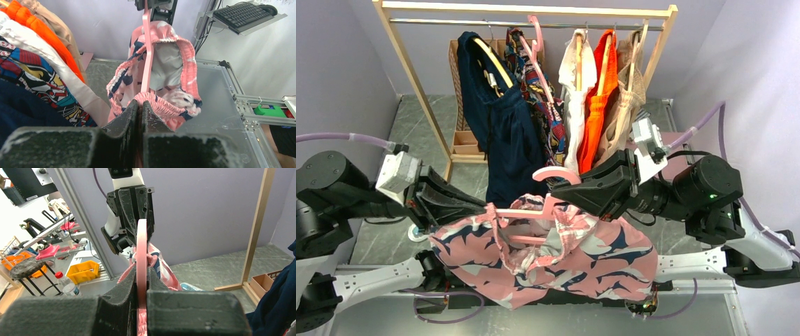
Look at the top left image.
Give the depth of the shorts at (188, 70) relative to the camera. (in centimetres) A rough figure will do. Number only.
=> 24
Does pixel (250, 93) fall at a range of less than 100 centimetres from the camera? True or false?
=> False
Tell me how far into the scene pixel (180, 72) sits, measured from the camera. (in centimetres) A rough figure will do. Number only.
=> 25
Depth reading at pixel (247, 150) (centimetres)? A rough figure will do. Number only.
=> 61
